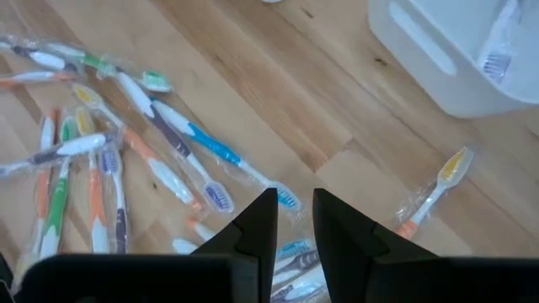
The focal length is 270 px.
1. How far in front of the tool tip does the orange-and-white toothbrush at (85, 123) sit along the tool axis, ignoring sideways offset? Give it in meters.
0.177 m
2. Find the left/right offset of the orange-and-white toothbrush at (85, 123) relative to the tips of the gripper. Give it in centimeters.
left: 20.2 cm
